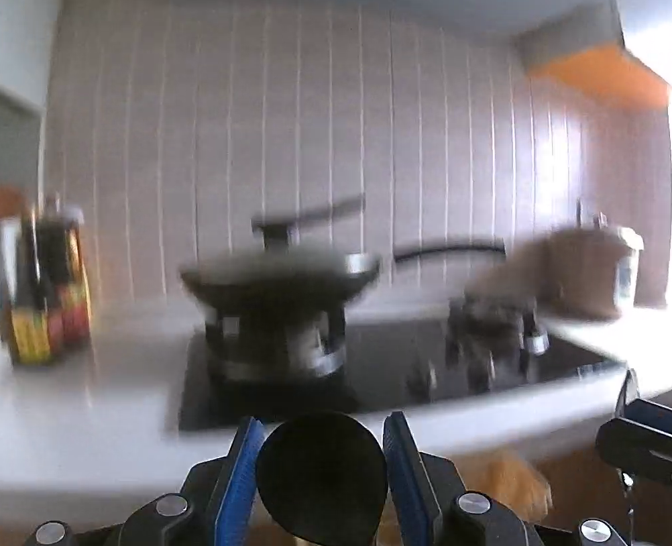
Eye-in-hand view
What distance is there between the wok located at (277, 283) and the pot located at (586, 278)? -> 82.9 cm.
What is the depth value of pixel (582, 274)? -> 93.2 cm.
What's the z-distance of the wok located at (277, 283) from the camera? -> 50.2 cm.
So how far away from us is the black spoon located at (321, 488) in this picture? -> 10.5 cm.
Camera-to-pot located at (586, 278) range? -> 92.3 cm.
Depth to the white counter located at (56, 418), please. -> 39.5 cm.
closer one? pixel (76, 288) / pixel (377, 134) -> Pixel (76, 288).
